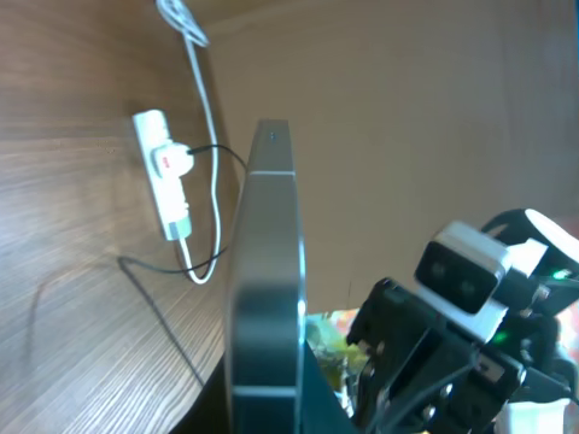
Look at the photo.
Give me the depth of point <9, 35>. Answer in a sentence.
I'd estimate 372 millimeters.

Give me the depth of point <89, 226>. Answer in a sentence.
I'd estimate 443 millimeters.

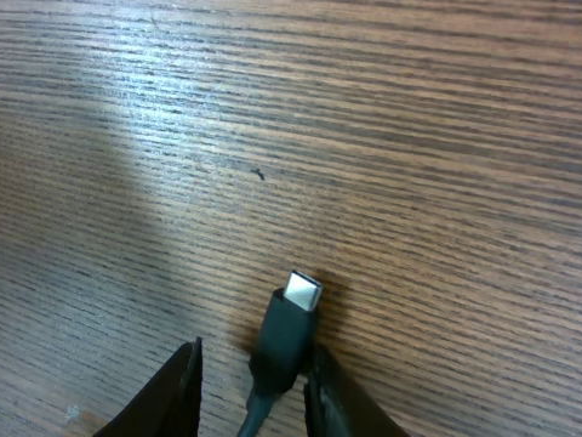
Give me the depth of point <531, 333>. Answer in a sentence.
I'd estimate 89 millimeters.

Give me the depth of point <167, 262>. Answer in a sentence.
I'd estimate 107 millimeters.

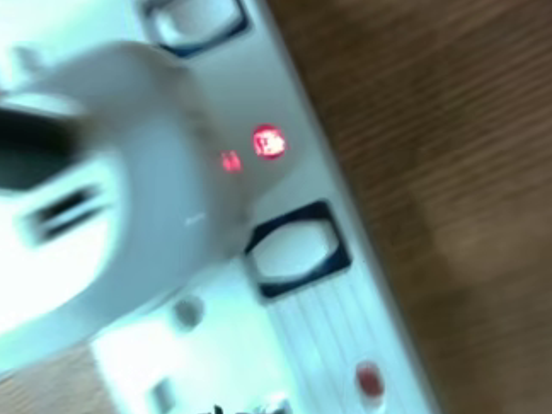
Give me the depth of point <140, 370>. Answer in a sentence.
I'd estimate 123 millimeters.

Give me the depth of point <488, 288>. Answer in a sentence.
I'd estimate 126 millimeters.

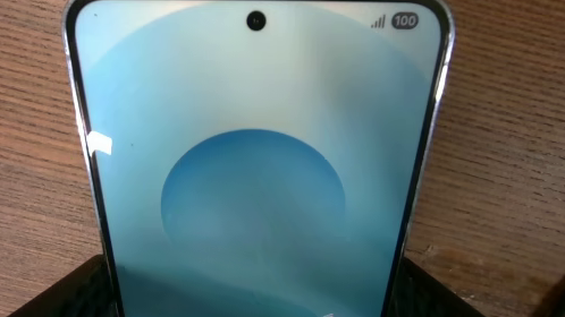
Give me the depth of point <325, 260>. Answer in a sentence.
I'd estimate 87 millimeters.

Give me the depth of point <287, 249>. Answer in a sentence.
I'd estimate 85 millimeters.

